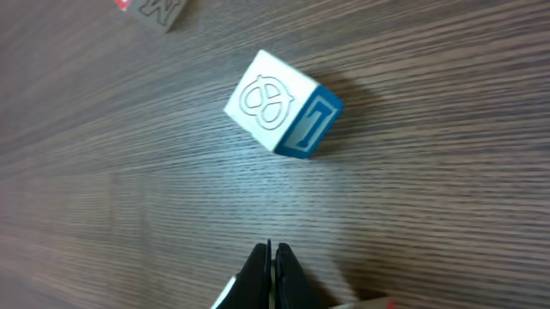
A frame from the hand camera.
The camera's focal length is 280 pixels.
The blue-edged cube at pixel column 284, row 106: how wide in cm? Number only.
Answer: 2.8
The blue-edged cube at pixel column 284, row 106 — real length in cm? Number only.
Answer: 4.1
